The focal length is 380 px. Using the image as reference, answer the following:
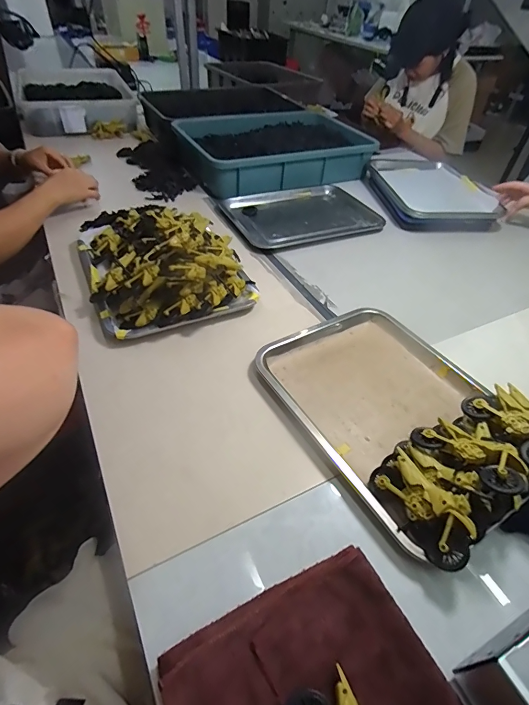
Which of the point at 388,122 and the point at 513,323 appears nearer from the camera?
the point at 513,323

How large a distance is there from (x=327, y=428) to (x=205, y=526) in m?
0.192

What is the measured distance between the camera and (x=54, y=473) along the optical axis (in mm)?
1019

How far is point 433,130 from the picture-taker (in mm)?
1446

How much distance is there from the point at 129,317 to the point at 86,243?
290 mm

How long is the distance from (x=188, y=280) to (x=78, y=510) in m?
0.807

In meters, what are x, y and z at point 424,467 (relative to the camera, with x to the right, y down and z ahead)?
(0.178, 0.128, 0.416)

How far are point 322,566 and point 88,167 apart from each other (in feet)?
3.930

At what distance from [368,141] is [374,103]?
1.637ft

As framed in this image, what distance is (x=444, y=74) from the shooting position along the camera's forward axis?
137.5 centimetres

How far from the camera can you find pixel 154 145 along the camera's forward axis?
1155mm

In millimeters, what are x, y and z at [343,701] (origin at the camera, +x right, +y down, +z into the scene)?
(61, 267, 282)

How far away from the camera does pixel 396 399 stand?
1.740 ft

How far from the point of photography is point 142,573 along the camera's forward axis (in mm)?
357

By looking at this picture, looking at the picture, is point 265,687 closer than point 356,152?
Yes

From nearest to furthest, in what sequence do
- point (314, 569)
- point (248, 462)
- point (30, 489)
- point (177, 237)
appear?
point (314, 569), point (248, 462), point (177, 237), point (30, 489)

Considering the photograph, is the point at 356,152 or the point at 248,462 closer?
the point at 248,462

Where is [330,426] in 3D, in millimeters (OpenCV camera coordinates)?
(87, 97, 490)

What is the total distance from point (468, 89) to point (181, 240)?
1.374 m

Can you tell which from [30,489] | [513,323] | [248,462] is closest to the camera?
[248,462]

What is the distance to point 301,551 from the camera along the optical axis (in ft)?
1.250

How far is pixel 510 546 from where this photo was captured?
1.302ft

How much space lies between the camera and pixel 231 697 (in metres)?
0.287
